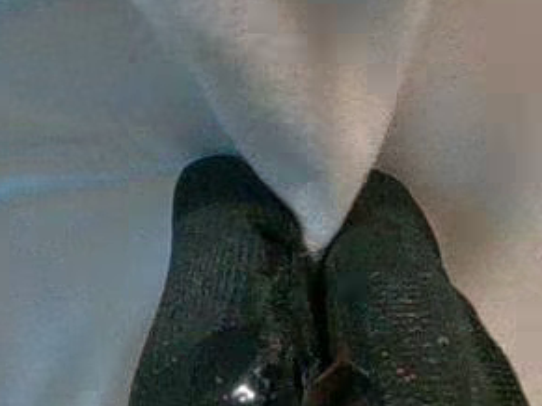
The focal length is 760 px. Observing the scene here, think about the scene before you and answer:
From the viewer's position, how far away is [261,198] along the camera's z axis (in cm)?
7.1

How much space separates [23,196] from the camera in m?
0.10

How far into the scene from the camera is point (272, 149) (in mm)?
71

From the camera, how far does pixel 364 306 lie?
0.07 m

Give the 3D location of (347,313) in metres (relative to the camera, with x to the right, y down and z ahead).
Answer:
(0.007, 0.010, 0.068)

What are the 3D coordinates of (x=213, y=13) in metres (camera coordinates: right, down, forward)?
(-0.005, -0.016, 0.063)

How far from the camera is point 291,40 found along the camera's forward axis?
0.07 metres

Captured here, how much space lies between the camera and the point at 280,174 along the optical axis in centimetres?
7.2

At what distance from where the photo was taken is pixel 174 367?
0.06m

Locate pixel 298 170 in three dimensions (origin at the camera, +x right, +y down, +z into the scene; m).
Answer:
(0.003, -0.003, 0.072)

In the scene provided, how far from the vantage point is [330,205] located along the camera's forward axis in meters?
0.07

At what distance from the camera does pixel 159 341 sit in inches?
2.60

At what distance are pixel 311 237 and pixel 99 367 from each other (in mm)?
69
